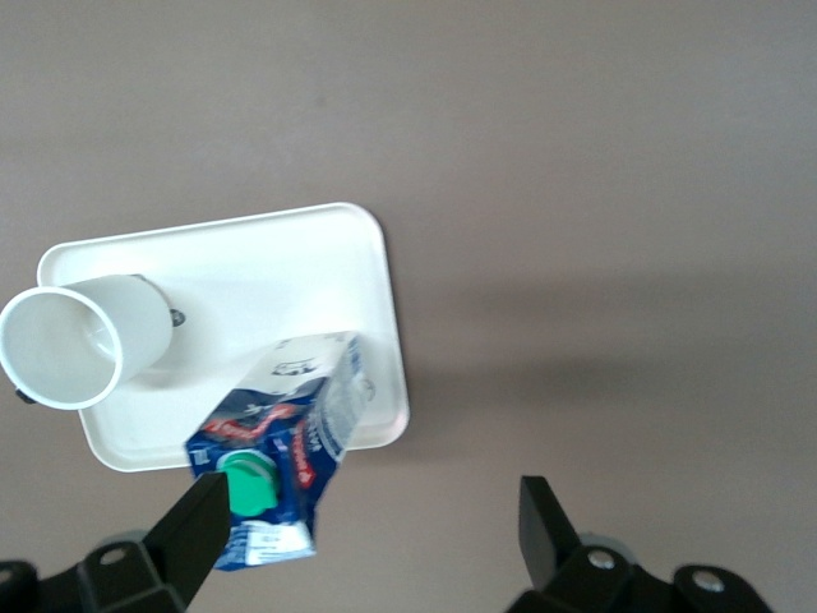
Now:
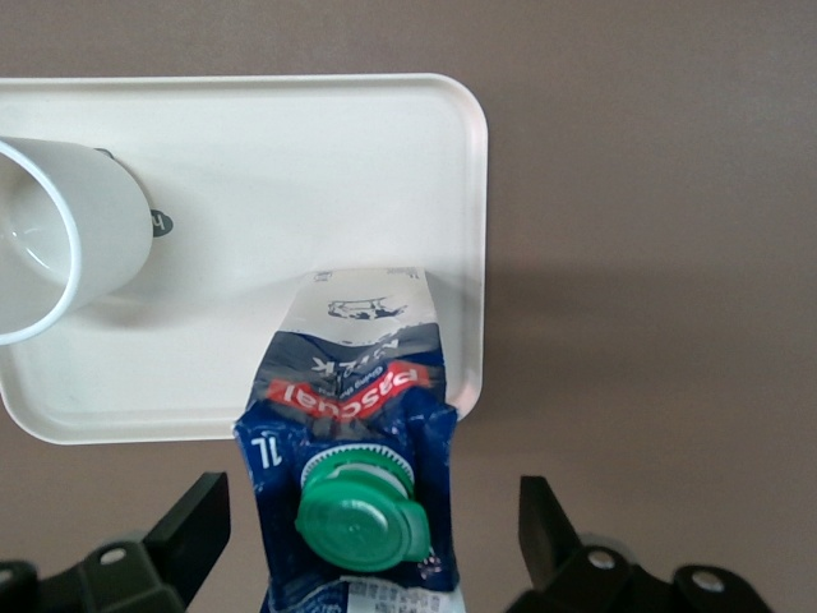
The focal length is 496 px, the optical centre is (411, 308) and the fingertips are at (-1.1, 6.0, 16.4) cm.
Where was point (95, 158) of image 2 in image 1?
[130, 283]
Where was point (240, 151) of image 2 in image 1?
[222, 266]
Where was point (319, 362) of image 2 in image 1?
[252, 406]
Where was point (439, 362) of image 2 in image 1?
[307, 402]
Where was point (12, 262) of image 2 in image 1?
[88, 352]
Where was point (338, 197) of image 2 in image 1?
[289, 289]
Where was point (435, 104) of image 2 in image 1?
[344, 221]
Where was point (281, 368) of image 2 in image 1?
[224, 412]
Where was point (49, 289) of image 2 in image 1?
[110, 369]
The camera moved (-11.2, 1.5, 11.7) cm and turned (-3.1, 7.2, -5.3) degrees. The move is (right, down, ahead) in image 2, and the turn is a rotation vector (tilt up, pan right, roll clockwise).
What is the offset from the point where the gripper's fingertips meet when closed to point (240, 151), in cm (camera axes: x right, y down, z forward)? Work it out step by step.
Same point in image 1: (222, 266)
Lens distortion: small
Corrected for the turn = (222, 266) rotated by (3.1, -7.2, 5.3) degrees = (151, 214)
Shift in x = 151 - 240 = -89 px
Pixels from centre = 151 - 411 = -260 px
Depth = (focal length * move right - pixels from centre * move ahead) / shift = (496 * (-11.2) - (-260) * 11.7) / (-89) = (-5555.2 - (-3042)) / (-89) = -2513.2 / (-89) = 28.2 cm
Right of the camera = (x - centre x) * depth / focal length = (240 - 411) * 28.2 / 496 = -9.7 cm
Down from the camera = (y - centre y) * depth / focal length = (151 - 308) * 28.2 / 496 = -8.9 cm
Offset = (right, down, depth) - fingertips = (-9.7, -8.9, 28.2) - (-1.1, 6.0, 16.4) = (-8.6, -14.9, 11.8) cm
Between the fingers? no
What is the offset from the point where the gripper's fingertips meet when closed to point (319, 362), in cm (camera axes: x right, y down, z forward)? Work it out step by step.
Same point in image 1: (252, 406)
Lens distortion: small
Corrected for the turn = (252, 406) rotated by (3.1, -7.2, 5.3) degrees = (174, 364)
Shift in x = 174 - 319 = -145 px
Pixels from centre = 174 - 411 = -237 px
Depth = (focal length * move right - pixels from centre * move ahead) / shift = (496 * (-11.2) - (-237) * 11.7) / (-145) = (-5555.2 - (-2772.9)) / (-145) = -2782.3 / (-145) = 19.2 cm
Right of the camera = (x - centre x) * depth / focal length = (319 - 411) * 19.2 / 496 = -3.6 cm
Down from the camera = (y - centre y) * depth / focal length = (362 - 308) * 19.2 / 496 = 2.1 cm
Offset = (right, down, depth) - fingertips = (-3.6, 2.1, 19.2) - (-1.1, 6.0, 16.4) = (-2.5, -3.9, 2.8) cm
Between the fingers? no
